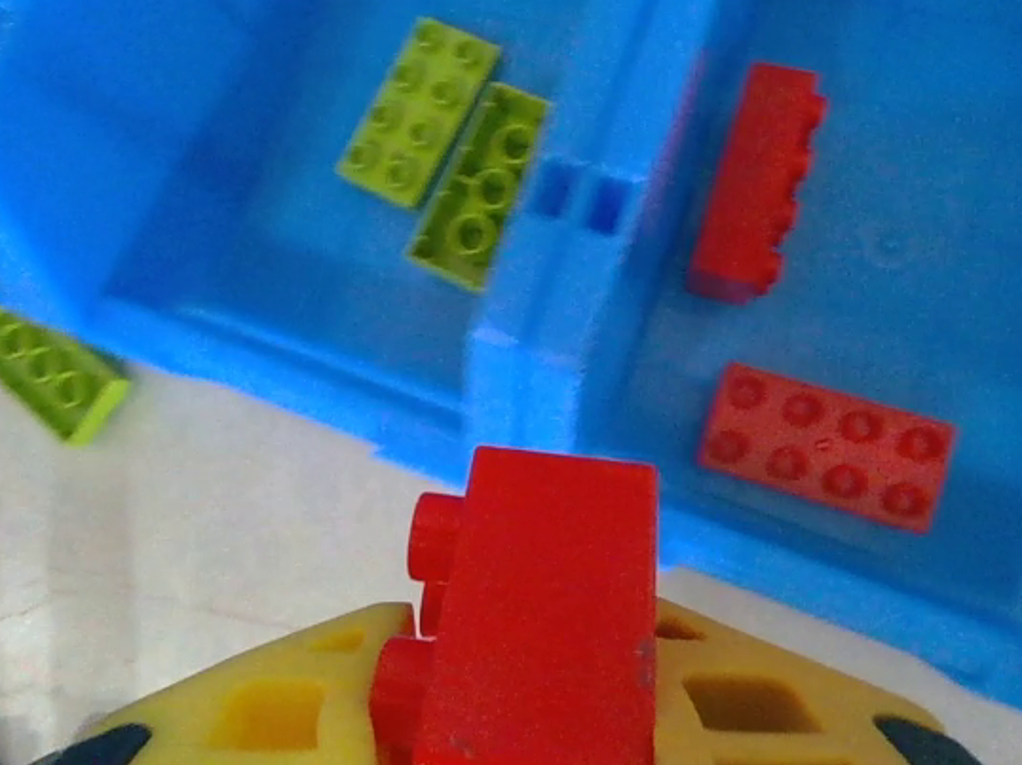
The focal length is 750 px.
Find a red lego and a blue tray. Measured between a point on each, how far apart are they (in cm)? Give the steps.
Red lego: pixel (766, 158), depth ~ 21.0 cm
Blue tray: pixel (137, 88), depth ~ 21.2 cm
Offset in the image plane ~ 18.0 cm
Depth offset = 21.2 - 21.0 = 0.2 cm
Straight-line distance = sqrt(offset in the image plane**2 + depth offset**2) = sqrt(18.0**2 + 0.2**2) = 18.0 cm
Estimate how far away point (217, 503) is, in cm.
26.9
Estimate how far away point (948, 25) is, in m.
0.24
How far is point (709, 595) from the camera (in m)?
0.23
